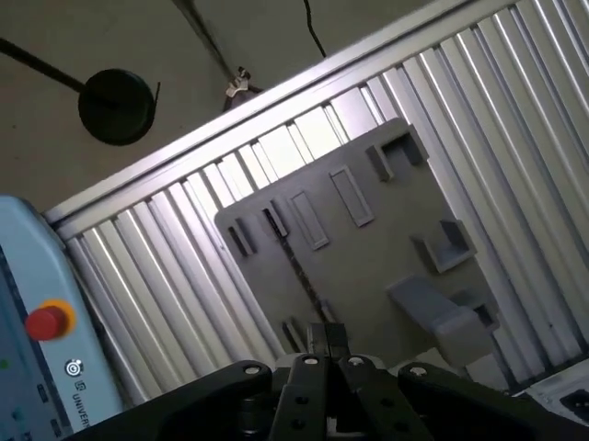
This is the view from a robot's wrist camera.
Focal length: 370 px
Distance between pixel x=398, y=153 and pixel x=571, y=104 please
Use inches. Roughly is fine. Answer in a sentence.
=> The real-world distance between pixel x=398, y=153 and pixel x=571, y=104 is approximately 7 inches.
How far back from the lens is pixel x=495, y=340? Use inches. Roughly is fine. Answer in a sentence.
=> The z-distance from the camera to pixel x=495, y=340 is 14 inches.
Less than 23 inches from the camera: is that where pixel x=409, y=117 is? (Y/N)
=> Y
